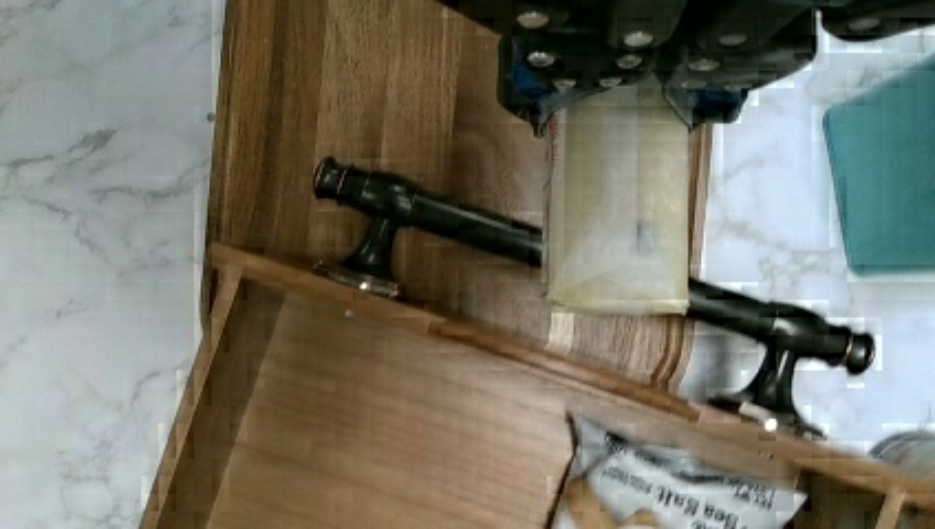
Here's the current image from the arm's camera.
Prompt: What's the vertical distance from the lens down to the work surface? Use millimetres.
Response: Approx. 448 millimetres

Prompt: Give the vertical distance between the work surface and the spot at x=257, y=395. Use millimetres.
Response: Approx. 32 millimetres

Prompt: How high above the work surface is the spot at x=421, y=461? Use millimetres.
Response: Approx. 33 millimetres

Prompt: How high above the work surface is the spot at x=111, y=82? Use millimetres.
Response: Approx. 0 millimetres

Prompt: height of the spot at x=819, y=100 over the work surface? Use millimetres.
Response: Approx. 0 millimetres

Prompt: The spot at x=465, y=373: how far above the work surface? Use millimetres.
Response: Approx. 32 millimetres

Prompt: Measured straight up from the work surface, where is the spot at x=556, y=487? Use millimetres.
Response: Approx. 34 millimetres

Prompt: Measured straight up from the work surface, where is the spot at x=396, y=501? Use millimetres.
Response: Approx. 33 millimetres

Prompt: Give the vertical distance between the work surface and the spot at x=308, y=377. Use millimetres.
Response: Approx. 32 millimetres

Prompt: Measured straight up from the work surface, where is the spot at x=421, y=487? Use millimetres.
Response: Approx. 33 millimetres

